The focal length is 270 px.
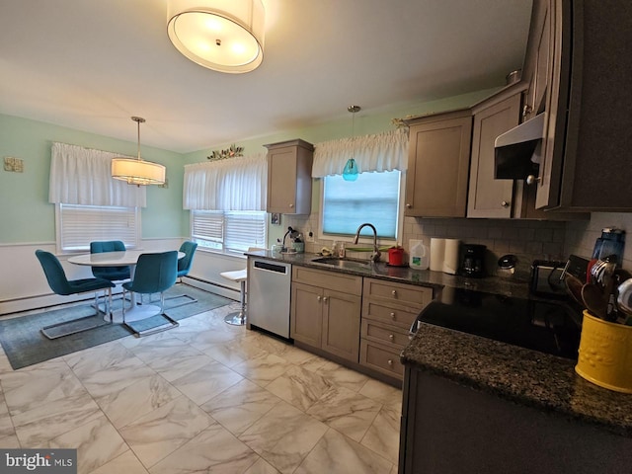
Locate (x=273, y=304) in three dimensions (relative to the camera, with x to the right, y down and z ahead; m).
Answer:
(-0.47, 0.73, 2.89)

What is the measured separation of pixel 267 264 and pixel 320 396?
140 centimetres

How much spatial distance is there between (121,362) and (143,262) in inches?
40.3

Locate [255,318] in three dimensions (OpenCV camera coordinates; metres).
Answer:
(-0.70, 0.94, 3.06)

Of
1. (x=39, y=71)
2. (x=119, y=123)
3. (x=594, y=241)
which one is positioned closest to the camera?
(x=594, y=241)

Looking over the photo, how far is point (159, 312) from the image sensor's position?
11.6 ft

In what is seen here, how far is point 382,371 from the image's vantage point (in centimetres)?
217

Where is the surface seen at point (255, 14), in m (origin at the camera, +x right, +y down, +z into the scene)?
(-0.30, -1.08, 1.30)

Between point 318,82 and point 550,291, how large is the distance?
227cm

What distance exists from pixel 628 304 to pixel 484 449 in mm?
539

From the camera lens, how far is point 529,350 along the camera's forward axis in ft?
2.99

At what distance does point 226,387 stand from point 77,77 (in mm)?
2933

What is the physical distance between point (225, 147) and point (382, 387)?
13.1ft

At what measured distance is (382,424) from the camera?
69.4 inches

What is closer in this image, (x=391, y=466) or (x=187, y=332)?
(x=391, y=466)

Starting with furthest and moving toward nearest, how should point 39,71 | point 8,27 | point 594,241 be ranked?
point 39,71 → point 8,27 → point 594,241

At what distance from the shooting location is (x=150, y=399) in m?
1.92

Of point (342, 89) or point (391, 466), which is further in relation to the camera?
point (342, 89)

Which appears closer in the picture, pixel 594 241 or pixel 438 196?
pixel 594 241

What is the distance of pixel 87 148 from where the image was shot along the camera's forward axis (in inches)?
151

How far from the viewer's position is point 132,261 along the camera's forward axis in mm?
3090

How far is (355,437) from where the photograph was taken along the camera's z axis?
5.41 feet

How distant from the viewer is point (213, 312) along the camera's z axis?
364cm
